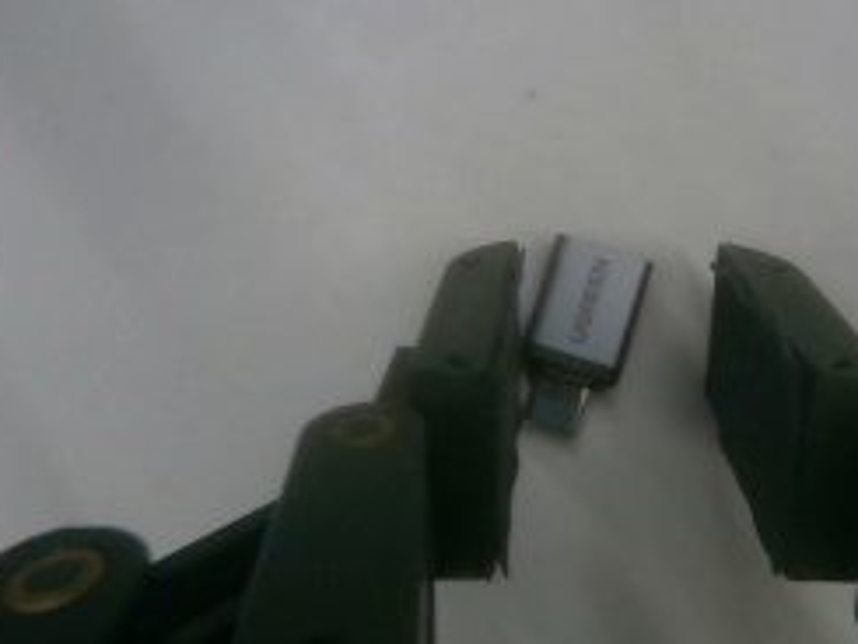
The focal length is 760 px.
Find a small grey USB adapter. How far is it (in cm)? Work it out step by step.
Location: (590, 306)
Edges: (530, 323), (624, 351)
Apparent size = √((624 − 530)² + (351 − 323)²) = 98 px
Real size ≈ 1.2 cm
Depth = focal length × real size ÷ apparent size = 760 × 1.2 ÷ 98 = 9.3 cm
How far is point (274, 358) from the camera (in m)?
0.113
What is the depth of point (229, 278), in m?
0.115
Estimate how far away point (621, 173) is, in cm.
11.8
